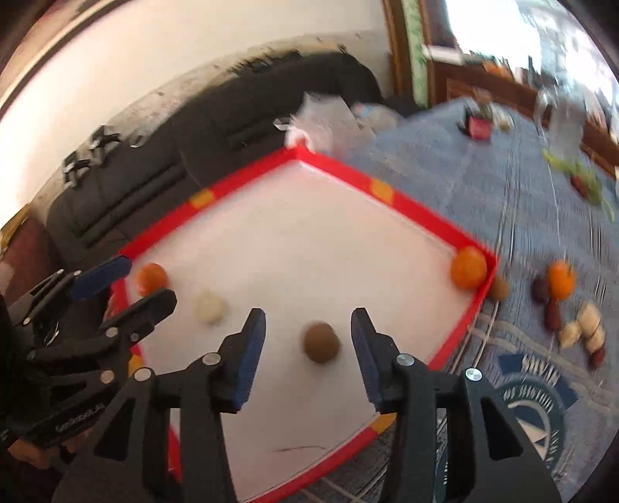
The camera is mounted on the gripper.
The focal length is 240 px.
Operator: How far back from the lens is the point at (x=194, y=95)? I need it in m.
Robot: 0.775 meters
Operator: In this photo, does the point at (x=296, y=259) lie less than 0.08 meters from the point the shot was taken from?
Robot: No
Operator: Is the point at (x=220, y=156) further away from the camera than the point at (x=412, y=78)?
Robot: No
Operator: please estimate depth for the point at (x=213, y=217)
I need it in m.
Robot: 0.247 meters
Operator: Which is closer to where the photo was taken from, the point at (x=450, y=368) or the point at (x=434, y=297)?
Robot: The point at (x=450, y=368)
